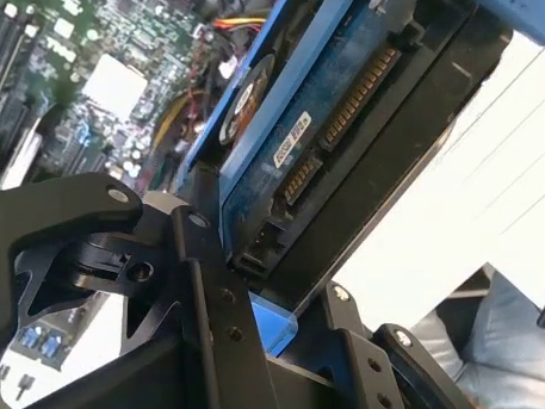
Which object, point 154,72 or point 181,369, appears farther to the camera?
point 154,72

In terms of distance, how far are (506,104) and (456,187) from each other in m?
0.095

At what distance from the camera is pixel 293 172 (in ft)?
0.350

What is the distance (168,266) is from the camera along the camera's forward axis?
0.099m

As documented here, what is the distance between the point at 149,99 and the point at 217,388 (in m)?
0.405

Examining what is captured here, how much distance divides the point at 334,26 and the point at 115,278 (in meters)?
0.082

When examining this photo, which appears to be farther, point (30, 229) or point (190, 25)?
point (190, 25)

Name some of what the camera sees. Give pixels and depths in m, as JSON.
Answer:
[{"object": "disk", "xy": [351, 100], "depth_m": 0.101}]

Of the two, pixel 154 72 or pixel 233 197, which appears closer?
pixel 233 197

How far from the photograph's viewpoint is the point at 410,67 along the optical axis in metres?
0.095

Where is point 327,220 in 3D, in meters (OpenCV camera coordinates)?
(0.012, 0.004, 0.105)

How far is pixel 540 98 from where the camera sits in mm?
487

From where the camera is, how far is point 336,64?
113mm

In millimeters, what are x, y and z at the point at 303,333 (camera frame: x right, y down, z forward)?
(7, 31, 112)

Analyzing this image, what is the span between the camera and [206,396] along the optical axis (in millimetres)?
64

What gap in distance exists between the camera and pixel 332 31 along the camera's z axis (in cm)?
12.4

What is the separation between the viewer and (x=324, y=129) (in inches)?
4.07
